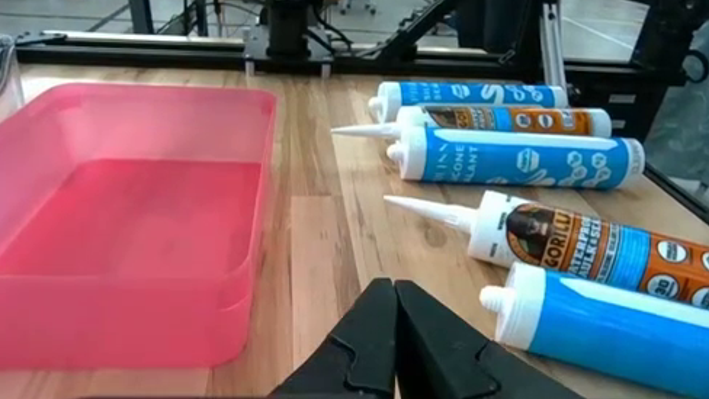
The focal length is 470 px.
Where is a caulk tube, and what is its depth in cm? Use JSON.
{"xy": [692, 351], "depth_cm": 24.6}
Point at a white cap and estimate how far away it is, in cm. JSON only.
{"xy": [452, 214], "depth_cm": 34.1}
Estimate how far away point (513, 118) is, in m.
0.469
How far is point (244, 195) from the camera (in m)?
0.395
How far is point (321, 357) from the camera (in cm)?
6.9
